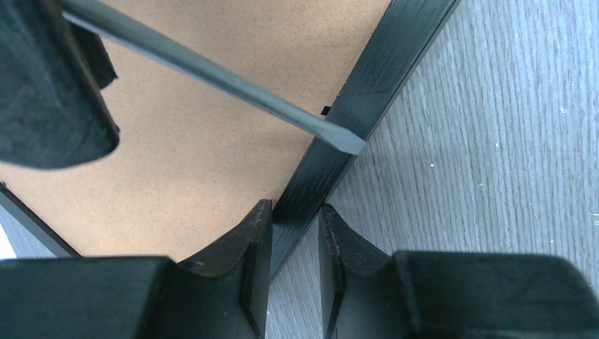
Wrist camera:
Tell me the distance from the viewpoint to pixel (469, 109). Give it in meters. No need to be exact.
0.12 m.
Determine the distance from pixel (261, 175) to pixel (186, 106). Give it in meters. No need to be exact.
0.05 m.
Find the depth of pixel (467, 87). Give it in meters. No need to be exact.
0.12 m.
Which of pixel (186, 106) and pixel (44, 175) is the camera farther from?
Pixel (44, 175).
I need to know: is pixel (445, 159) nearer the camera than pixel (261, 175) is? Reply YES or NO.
YES.
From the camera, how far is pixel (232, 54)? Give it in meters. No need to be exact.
0.14 m.
